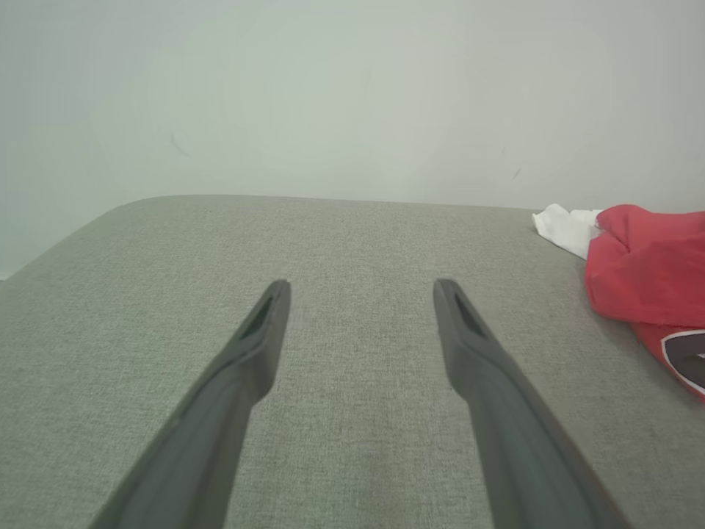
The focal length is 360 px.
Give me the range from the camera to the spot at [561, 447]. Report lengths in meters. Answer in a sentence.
The spot at [561, 447] lies at roughly 0.058 meters from the camera.

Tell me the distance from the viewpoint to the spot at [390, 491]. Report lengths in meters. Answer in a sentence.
Seen from the camera, the spot at [390, 491] lies at a depth of 0.167 meters.

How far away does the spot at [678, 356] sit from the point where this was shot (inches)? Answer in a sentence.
The spot at [678, 356] appears at a camera distance of 8.0 inches.

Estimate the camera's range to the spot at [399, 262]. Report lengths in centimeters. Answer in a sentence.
The distance between the lens and the spot at [399, 262] is 31.9 centimeters.

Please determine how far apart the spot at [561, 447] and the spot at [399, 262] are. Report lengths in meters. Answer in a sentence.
distance from the spot at [561, 447] to the spot at [399, 262] is roughly 0.262 meters

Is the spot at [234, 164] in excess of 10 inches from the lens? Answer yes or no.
yes

